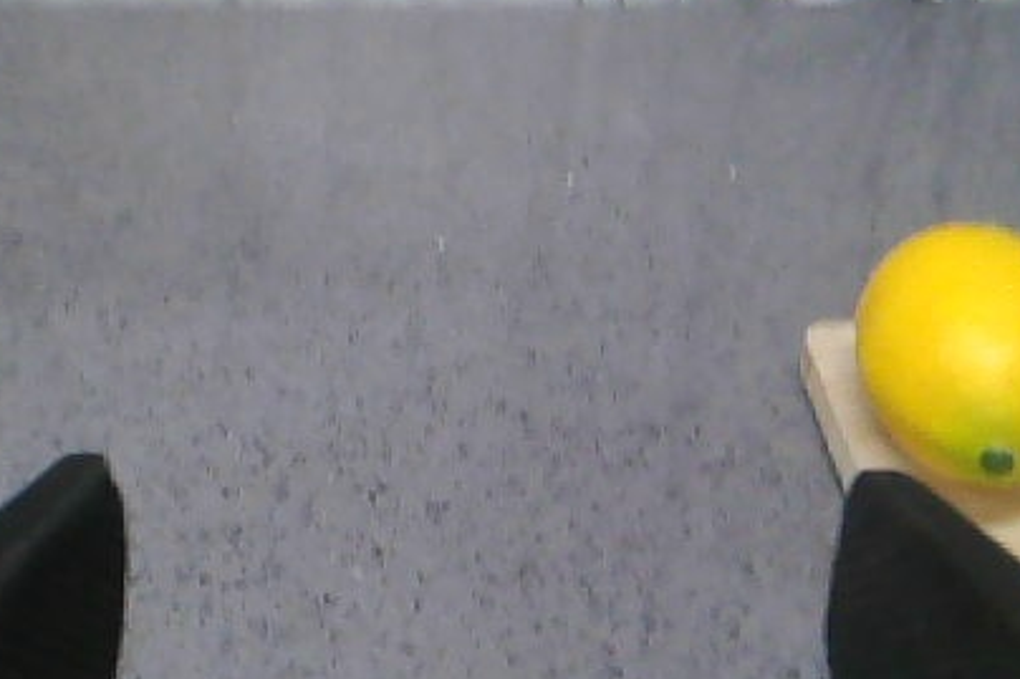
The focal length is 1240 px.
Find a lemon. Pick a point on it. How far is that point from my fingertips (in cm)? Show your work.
Where the fingertips would meet: at (484, 548), depth ~ 11.6 cm
Lemon: at (983, 369), depth ~ 32.2 cm
Ahead = object depth - fingertip depth = 32.2 - 11.6 = 20.6 cm
Right of the fingertips ~ 12.8 cm
Down from the fingertips ~ 1.2 cm
Straight-line distance = sqrt(ahead**2 + right**2 + down**2) = sqrt(20.6**2 + 12.8**2 + 1.2**2) = 24.3 cm
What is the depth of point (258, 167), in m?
0.554
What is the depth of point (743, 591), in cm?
34.8
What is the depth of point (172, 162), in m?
0.559
